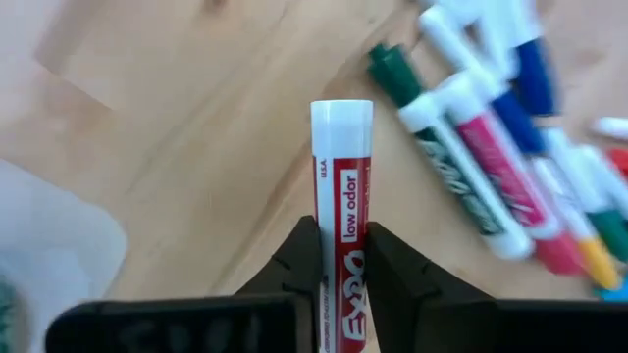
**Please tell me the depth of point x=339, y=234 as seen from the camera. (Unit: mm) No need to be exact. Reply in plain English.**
Seen from the camera, point x=339, y=234 lies at a depth of 86 millimetres.

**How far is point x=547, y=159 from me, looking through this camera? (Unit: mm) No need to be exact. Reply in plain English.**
Judging by eye, point x=547, y=159 is 149 millimetres from the camera.

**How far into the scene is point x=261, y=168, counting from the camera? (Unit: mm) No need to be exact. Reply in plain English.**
Point x=261, y=168 is at a depth of 140 millimetres.

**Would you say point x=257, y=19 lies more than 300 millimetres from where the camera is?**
No.

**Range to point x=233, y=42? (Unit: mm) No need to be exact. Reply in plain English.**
From the lens, point x=233, y=42 is about 131 millimetres away.

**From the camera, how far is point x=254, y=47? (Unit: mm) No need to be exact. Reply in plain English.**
The z-distance from the camera to point x=254, y=47 is 132 millimetres.

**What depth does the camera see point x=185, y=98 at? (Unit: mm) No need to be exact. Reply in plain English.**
The z-distance from the camera to point x=185, y=98 is 132 millimetres.

